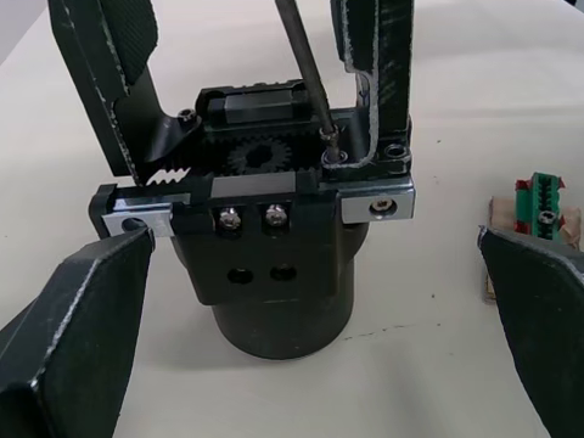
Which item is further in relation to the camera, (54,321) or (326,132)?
(326,132)

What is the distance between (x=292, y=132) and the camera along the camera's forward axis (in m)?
0.12

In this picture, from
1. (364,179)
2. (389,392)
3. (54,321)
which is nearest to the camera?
(54,321)

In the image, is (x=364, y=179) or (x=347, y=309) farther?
(x=347, y=309)

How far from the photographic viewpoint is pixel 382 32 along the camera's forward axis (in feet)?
0.27

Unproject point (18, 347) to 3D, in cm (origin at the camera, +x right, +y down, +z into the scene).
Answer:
(-3.5, 1.6, 5.9)

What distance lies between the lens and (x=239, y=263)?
0.11 metres

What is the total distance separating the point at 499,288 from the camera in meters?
0.10

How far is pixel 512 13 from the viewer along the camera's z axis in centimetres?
30.9

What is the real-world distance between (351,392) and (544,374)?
66 mm

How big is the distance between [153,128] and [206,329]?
2.76 inches

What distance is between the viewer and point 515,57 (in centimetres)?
26.7

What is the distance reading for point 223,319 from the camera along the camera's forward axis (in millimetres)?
139

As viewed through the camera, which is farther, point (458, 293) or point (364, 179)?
point (458, 293)

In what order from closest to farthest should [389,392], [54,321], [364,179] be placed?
1. [54,321]
2. [364,179]
3. [389,392]

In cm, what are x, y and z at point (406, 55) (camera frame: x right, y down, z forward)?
(2.1, -3.0, 8.6)

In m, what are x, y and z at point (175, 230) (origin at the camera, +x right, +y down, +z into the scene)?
(-0.025, 0.003, 0.103)

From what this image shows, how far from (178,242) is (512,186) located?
142 mm

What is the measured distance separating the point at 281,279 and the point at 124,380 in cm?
4.4

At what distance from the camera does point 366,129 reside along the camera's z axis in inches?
4.11

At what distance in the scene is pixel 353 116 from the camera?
0.11 meters

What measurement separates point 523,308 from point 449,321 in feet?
0.21

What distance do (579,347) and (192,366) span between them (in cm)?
10.8
